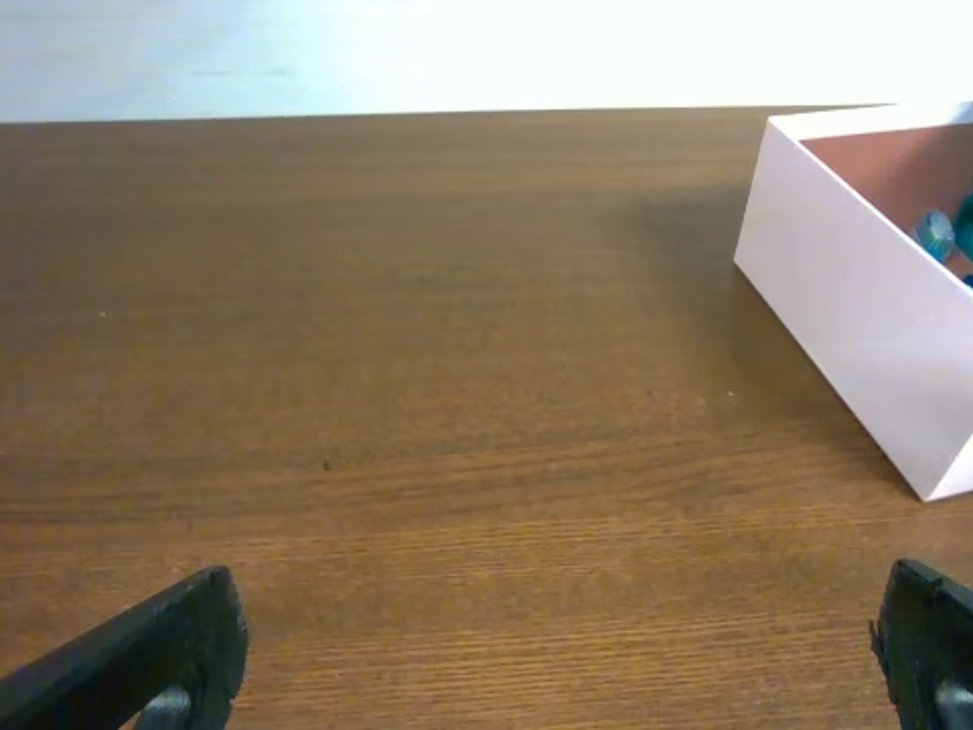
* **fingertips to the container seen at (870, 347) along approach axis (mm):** 204
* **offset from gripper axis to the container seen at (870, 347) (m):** 0.140 right / 0.053 down
